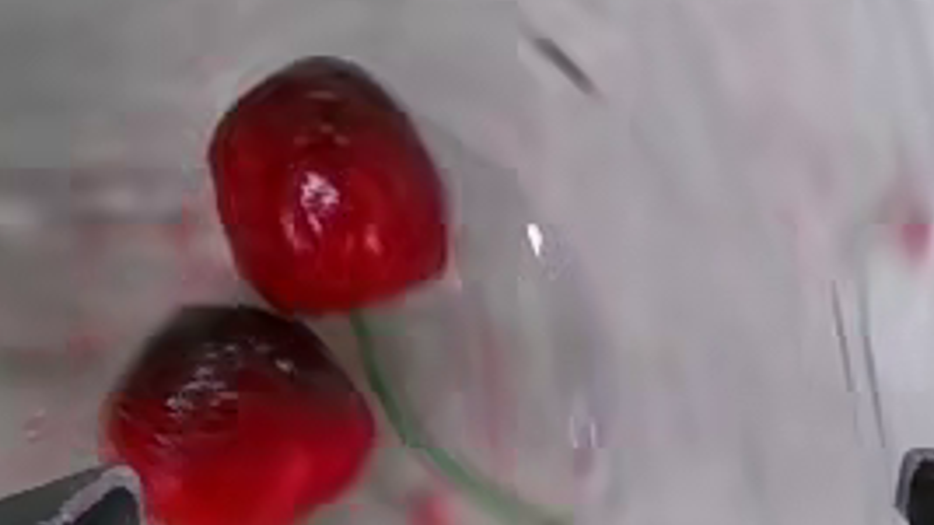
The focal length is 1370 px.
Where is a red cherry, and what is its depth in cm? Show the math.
Location: (323, 173)
Opposite edges: (287, 69), (365, 302)
Apparent size = sqrt((365 - 287)^2 + (302 - 69)^2) = 246 px
Real size ≈ 2.8 cm
Depth = focal length * real size / apparent size = 1370 * 2.8 / 246 = 15.6 cm
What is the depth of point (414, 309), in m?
0.180
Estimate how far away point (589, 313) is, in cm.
18.2
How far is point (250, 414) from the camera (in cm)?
15.6
